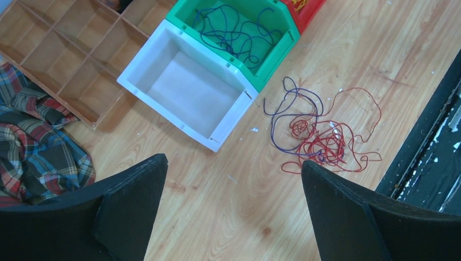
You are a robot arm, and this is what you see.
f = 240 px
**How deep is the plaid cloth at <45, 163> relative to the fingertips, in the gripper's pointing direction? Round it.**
Around 5in to go.

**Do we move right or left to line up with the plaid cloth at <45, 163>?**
Left for the plaid cloth at <45, 163>.

